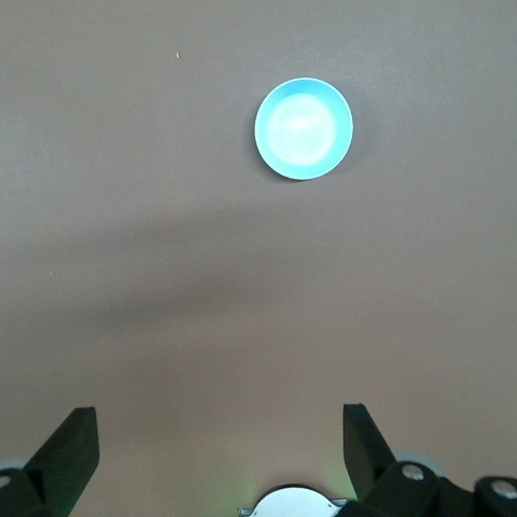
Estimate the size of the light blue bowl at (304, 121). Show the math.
True size ≈ 12.4 cm
Opposite edges: (304, 78), (304, 179)
Size in pixels = 179 - 78 = 101 px
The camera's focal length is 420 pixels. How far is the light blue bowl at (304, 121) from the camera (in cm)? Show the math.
Distance = focal length × true size / size in pixels = 420 × 12.4 / 101 = 51.6 cm
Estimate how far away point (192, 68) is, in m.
0.532
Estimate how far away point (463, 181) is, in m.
0.553
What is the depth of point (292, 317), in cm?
61.4
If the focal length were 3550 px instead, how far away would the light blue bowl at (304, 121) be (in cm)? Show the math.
Distance = focal length × true size / size in pixels = 3550 × 12.4 / 101 = 435.8 cm
